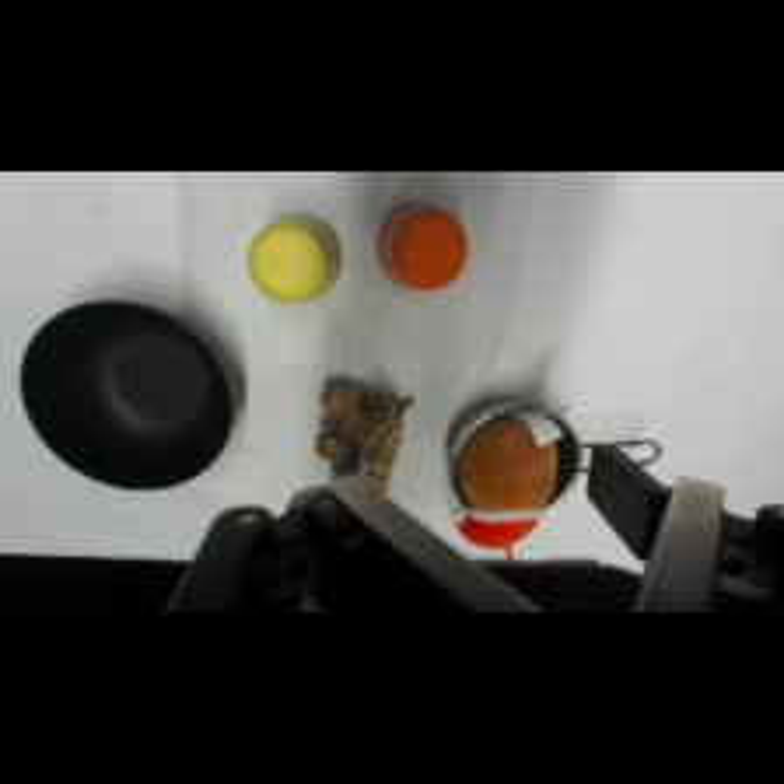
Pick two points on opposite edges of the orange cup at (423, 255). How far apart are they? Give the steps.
Actual span ≈ 6.0 cm
Opposite edges: (423, 204), (423, 288)
Apparent span = 288 - 204 = 84 px
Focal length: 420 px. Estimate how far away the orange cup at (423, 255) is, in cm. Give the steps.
Distance = focal length · actual span / apparent span = 420 · 6.0 / 84 = 30.0 cm
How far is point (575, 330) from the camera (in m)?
0.435
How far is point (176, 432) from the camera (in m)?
0.439
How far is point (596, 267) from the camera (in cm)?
41.5
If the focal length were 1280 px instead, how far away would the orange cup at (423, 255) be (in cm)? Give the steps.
Distance = focal length · actual span / apparent span = 1280 · 6.0 / 84 = 91.4 cm
